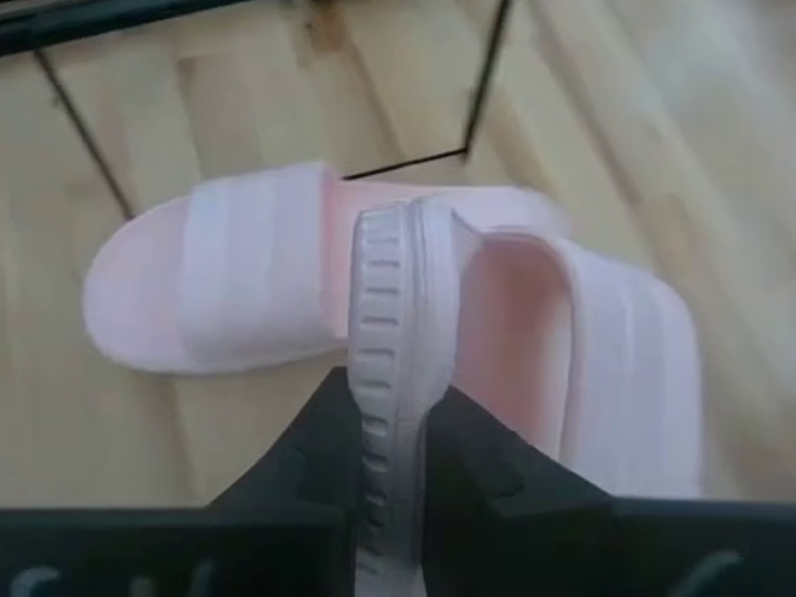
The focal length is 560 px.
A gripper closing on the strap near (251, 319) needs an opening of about 3 inches.
